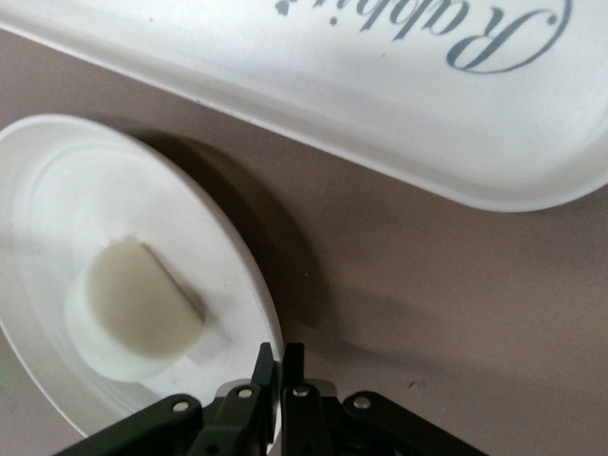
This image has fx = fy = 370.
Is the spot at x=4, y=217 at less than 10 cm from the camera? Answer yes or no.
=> No
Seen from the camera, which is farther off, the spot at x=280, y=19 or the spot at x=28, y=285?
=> spot at x=28, y=285
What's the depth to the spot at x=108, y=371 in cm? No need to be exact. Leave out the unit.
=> 19
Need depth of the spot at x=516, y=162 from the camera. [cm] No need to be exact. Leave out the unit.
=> 11
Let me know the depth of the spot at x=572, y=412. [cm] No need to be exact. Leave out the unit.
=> 13
